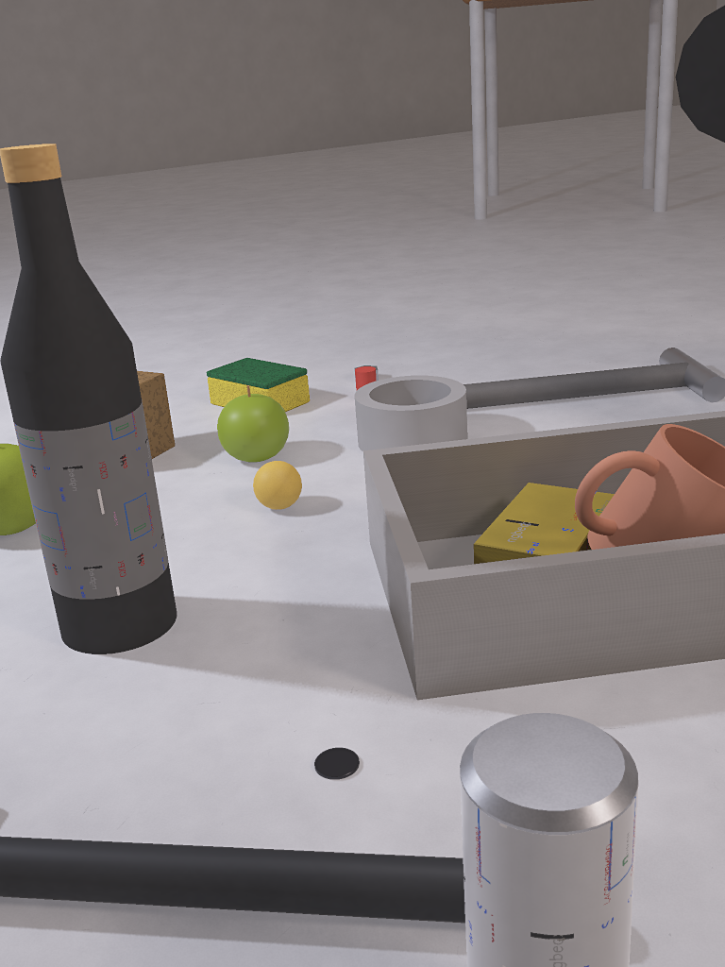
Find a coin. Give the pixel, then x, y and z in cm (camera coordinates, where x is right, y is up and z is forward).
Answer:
[336, 763], at (-1.3, -14.3, 50.2)

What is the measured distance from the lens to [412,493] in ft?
2.324

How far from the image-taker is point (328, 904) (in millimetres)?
402

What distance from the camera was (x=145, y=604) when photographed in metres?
0.616

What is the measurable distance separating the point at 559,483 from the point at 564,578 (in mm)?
199

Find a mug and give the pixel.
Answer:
(658, 491)

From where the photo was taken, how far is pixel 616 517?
58.3 cm

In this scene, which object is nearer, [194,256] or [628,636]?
[628,636]

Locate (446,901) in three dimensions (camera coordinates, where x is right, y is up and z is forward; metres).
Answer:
(0.034, -0.168, 0.394)

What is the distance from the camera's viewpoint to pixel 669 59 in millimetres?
1954

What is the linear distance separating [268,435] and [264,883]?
1.683 ft

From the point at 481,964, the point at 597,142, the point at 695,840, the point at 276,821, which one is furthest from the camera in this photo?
the point at 597,142

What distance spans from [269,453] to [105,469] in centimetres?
31.9

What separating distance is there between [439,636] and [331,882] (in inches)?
6.50

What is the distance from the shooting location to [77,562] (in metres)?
0.592

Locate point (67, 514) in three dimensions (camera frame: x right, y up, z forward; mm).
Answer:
(-174, -18, 579)

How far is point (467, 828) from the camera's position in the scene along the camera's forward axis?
296 millimetres

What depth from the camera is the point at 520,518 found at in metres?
0.642

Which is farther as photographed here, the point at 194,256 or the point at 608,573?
the point at 194,256
